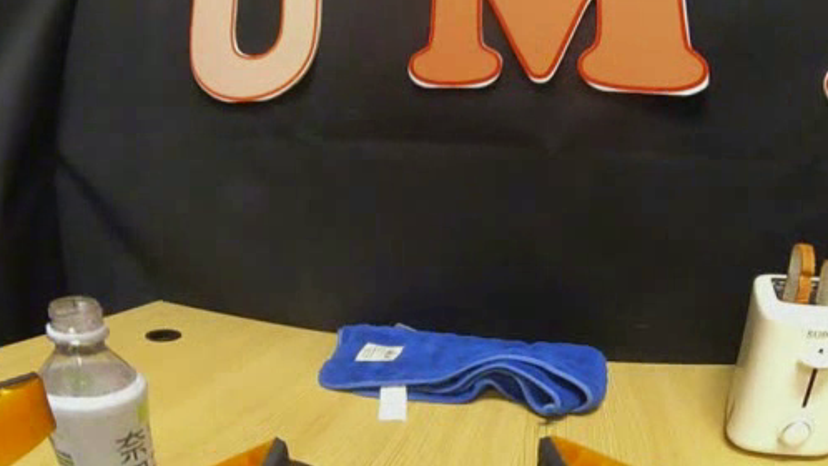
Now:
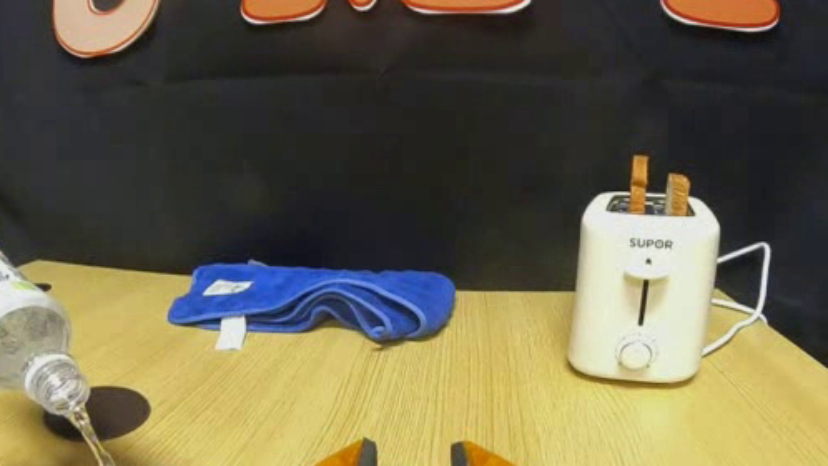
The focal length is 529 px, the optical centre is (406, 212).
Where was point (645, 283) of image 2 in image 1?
[815, 371]
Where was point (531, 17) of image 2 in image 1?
[704, 98]
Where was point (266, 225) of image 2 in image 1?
[414, 286]
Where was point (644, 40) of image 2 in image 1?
[804, 122]
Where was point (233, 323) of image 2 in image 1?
[393, 392]
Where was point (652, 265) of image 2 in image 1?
[824, 355]
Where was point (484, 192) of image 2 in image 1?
[648, 268]
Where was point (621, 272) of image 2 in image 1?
[794, 359]
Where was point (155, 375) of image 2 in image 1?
[323, 446]
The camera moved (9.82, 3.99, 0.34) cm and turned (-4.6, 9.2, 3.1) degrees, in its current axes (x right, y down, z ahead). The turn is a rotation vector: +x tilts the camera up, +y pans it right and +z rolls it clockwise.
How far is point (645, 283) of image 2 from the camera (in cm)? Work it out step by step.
In image 1: (815, 371)
Lens distortion: too large to triangulate
Depth ≈ 37.0 cm
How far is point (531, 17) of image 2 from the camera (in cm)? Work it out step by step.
In image 1: (704, 98)
Lens distortion: too large to triangulate
Depth ≈ 53.0 cm
